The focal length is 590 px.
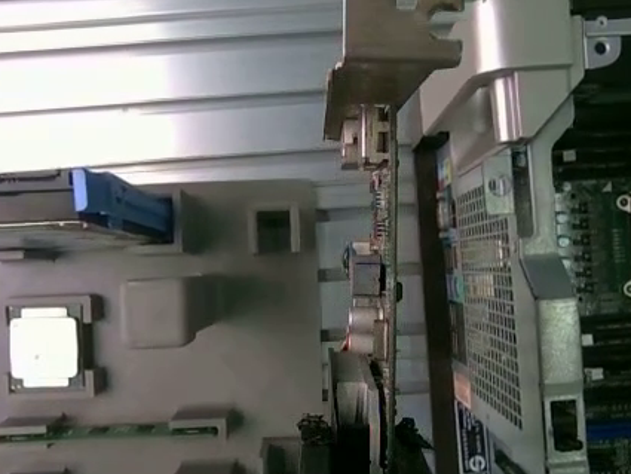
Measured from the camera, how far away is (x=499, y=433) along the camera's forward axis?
0.28 meters

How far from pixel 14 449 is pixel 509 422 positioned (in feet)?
1.03

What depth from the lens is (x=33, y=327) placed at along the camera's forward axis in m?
0.37

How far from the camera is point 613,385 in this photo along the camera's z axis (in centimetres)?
36.4

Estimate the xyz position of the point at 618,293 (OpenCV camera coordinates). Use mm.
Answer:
(196, 36, 369)

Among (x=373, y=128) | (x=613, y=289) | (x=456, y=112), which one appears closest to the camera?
(x=373, y=128)

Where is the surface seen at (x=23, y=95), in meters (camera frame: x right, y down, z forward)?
(-0.197, -0.095, 0.402)

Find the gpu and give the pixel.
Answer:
(370,335)

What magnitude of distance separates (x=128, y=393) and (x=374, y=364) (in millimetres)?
280

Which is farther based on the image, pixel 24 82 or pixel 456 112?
pixel 24 82

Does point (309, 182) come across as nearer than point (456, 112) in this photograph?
No

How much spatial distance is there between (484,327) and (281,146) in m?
0.18

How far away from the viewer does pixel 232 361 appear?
385 mm

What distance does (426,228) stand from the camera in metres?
0.37

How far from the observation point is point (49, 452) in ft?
1.25

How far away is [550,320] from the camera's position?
0.722ft

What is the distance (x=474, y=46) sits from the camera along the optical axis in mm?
237

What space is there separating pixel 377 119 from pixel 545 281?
123mm

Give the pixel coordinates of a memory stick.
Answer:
(83, 427)
